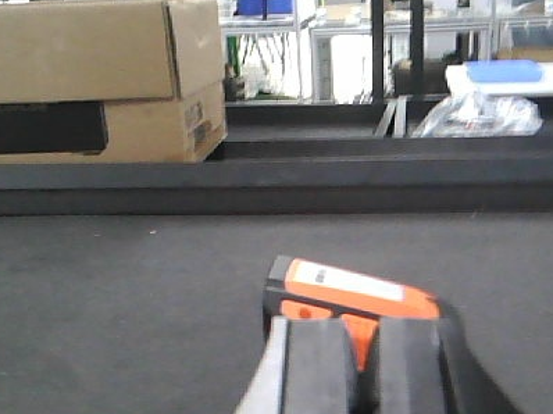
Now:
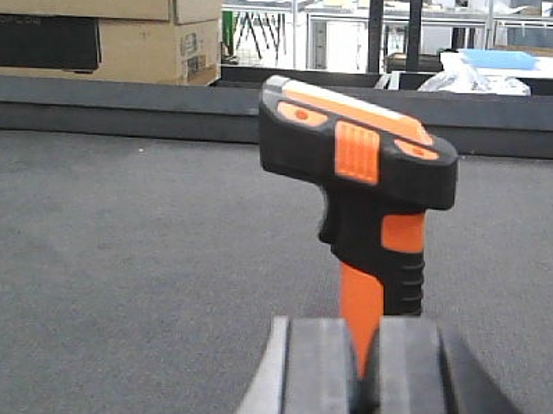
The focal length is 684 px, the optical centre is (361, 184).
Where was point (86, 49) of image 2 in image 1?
[93, 131]
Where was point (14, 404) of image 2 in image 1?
out of view
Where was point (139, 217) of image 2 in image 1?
[154, 321]
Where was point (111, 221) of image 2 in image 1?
[127, 329]
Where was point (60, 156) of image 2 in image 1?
[74, 246]
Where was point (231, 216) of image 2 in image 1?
[244, 313]
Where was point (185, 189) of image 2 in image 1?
[198, 281]
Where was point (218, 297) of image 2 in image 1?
out of view
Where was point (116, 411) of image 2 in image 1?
out of view
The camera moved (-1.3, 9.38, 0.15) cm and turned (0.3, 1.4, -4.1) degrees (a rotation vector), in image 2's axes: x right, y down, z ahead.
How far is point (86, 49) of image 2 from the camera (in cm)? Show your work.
Same point in image 1: (93, 131)
Lens distortion: small
Corrected for the turn = (93, 131) rotated by (-0.3, -1.4, 4.1) degrees = (78, 114)
Disparity in y = 114 - 49 = 65 px
Pixels from centre = 114 - 184 = -70 px
Depth = (focal length * move down - pixels from centre * move ahead) / disparity = (684 * 9.38 - (-70) * 0.15) / 65 = (6415.92 - (-10.5)) / 65 = 6426.42 / 65 = 98.9 cm
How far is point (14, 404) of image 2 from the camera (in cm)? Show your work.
Same point in image 1: out of view, so can't triangulate
Estimated depth ≈ 39.3 cm
